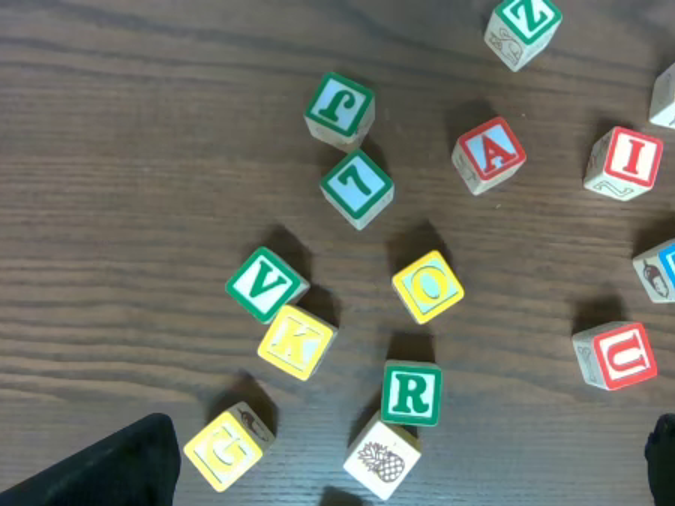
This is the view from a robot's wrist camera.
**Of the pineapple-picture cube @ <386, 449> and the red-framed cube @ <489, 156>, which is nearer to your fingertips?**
pineapple-picture cube

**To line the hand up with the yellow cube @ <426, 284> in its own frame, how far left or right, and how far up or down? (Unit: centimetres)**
right by 1, then down by 5

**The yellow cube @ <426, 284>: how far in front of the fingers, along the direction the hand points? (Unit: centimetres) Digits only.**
16

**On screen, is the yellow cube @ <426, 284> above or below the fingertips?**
above

